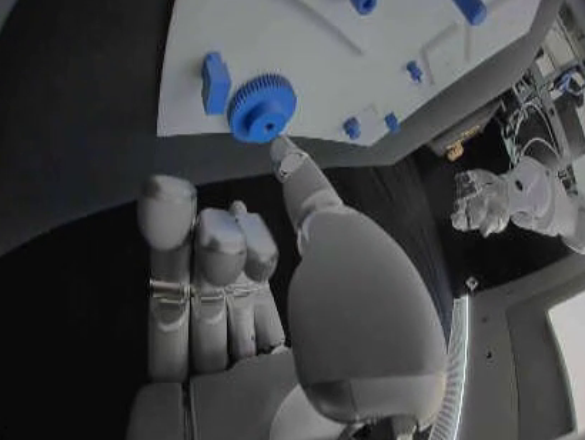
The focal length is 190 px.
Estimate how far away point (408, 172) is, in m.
1.89
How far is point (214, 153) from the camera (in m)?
0.20
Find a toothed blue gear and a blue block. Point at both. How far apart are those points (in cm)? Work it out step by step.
Toothed blue gear: at (263, 107), depth ≈ 13.4 cm
Blue block: at (214, 75), depth ≈ 8.6 cm
Offset across the image ≈ 2.3 cm
Depth offset = 13.4 - 8.6 = 4.8 cm
Distance = √(offset across the image² + depth offset²) = √(2.3² + 4.8²) = 5.3 cm
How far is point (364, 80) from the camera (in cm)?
16.9
